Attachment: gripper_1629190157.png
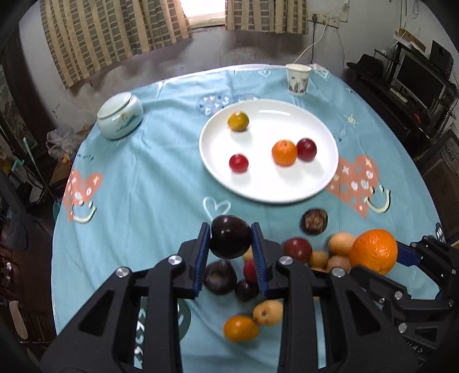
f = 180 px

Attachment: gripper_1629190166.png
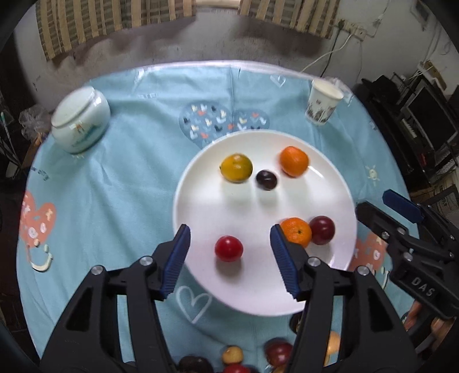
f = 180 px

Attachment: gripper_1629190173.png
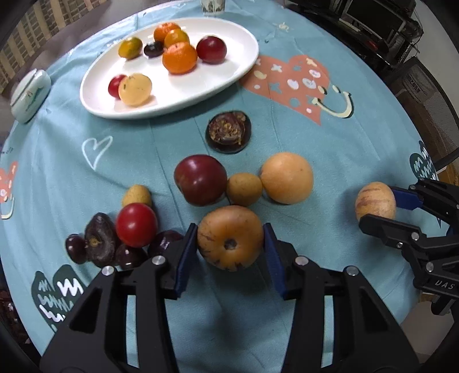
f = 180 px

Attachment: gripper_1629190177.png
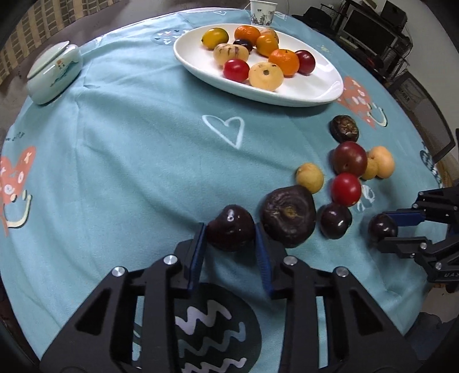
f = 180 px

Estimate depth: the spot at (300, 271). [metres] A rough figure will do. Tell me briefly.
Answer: Maybe 0.07 m.
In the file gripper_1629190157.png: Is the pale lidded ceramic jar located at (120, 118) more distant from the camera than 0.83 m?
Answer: no
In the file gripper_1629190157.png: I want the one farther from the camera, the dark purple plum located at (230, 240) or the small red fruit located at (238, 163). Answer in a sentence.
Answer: The farther one is the small red fruit.
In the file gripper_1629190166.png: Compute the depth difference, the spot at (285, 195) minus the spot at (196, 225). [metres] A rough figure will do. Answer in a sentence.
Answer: That's about 0.04 m.
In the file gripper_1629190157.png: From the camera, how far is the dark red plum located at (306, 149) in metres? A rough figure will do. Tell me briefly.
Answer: Looks like 0.28 m.
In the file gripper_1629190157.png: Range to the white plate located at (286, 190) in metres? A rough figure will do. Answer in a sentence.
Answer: The depth is 0.27 m.
